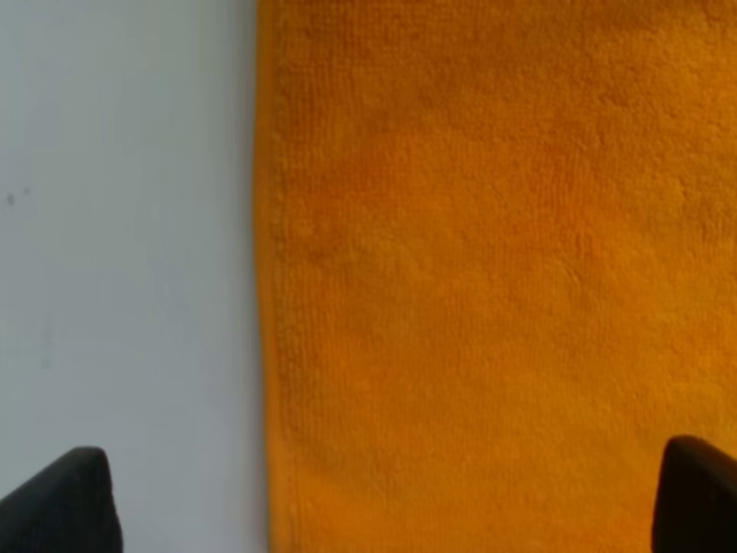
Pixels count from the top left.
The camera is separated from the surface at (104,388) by 0.181m.
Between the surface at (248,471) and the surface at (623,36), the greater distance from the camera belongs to the surface at (248,471).
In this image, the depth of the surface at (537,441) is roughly 0.196m.
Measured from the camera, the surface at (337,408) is 0.182m away.
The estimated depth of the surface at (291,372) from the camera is 0.178m.
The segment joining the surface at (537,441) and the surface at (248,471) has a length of 0.080m.
